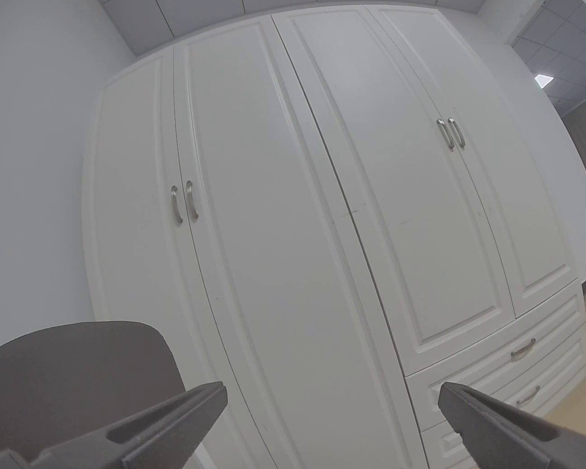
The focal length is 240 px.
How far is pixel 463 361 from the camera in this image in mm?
459

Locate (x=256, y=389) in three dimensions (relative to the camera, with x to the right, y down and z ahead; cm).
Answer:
(-10.1, 37.1, 49.7)

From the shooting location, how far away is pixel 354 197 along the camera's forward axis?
583 millimetres

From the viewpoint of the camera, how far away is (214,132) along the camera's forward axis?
0.660 meters

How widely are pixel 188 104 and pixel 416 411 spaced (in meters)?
1.116

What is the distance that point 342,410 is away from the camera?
0.467 metres

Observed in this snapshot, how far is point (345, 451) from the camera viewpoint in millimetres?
437

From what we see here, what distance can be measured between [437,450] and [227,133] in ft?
3.584

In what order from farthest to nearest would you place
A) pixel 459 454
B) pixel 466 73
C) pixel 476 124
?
pixel 466 73 → pixel 476 124 → pixel 459 454

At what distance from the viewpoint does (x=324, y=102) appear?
2.152ft

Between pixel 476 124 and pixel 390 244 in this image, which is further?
pixel 476 124

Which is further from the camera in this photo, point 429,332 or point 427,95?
point 427,95

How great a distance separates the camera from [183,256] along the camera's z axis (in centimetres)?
58.7

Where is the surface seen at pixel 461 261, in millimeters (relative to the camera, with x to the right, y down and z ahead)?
(446, 59, 524)

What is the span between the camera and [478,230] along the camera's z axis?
53.9cm

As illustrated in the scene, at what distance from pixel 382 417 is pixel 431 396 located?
14.5 centimetres

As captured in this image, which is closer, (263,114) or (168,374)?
(168,374)

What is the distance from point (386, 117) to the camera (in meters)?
0.633

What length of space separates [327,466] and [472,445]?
0.659 m

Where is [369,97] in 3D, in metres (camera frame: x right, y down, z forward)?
(0.218, -0.425, 0.652)

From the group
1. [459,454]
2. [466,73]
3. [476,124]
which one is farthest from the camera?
[466,73]

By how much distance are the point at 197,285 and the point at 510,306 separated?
0.874m

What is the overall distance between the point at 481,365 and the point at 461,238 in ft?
1.211
